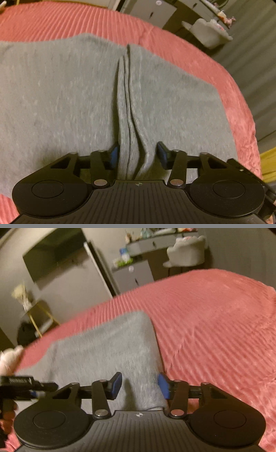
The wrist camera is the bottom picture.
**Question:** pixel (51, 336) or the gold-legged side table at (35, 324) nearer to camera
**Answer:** Pixel (51, 336)

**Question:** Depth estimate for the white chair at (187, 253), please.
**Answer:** Approx. 1.021 meters

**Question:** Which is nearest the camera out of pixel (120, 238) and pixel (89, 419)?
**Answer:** Pixel (89, 419)

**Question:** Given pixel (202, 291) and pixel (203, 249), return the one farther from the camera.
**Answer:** Pixel (203, 249)

